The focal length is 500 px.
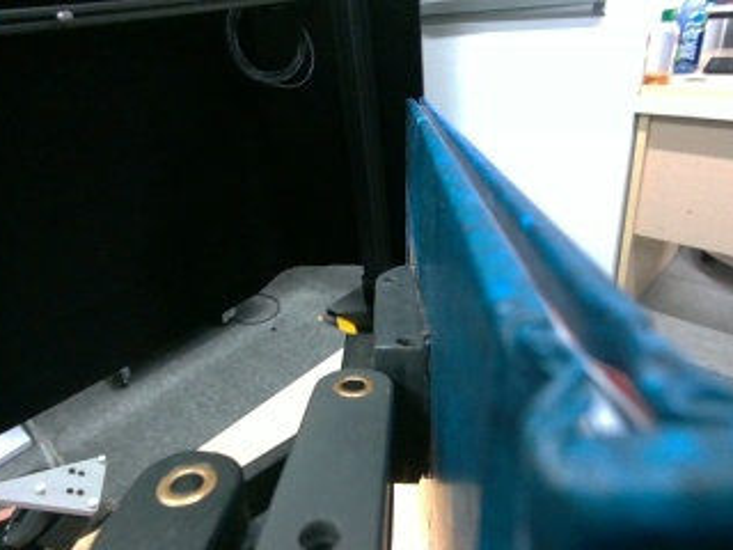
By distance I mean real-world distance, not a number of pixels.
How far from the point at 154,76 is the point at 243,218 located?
506 millimetres

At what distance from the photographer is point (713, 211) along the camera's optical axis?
1217mm

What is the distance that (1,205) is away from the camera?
1.13 m

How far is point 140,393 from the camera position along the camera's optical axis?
5.313 feet

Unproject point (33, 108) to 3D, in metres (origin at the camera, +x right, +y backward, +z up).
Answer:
(-0.711, -1.099, 0.356)

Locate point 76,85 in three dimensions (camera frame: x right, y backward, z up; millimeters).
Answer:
(-644, -1140, 422)

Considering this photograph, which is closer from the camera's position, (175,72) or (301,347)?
(175,72)

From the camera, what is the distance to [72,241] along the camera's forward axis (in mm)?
1275

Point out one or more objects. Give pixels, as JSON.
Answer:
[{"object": "book", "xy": [484, 344]}]

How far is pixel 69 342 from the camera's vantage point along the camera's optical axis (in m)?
1.38

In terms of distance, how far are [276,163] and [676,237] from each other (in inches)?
47.73

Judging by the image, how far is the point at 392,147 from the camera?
1530mm

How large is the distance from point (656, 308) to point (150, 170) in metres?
1.61

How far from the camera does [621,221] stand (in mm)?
1394

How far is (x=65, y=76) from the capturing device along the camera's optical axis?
1119 millimetres

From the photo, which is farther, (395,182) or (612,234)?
(395,182)

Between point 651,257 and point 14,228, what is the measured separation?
1.82 metres

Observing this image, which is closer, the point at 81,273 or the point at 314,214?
the point at 81,273
